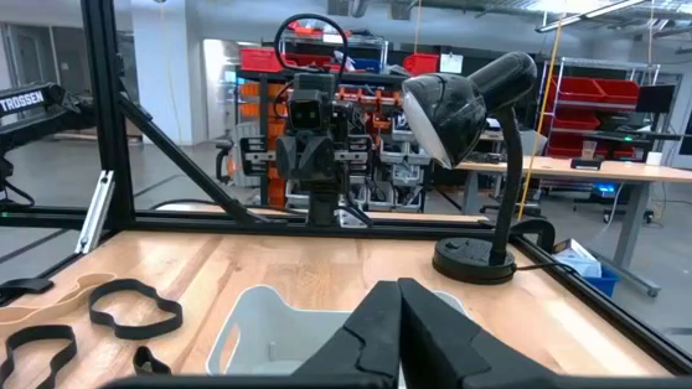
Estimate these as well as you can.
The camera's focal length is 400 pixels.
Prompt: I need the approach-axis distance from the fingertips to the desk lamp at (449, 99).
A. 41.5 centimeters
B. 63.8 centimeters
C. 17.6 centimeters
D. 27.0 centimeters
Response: A

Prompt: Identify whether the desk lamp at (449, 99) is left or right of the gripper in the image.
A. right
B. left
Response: A

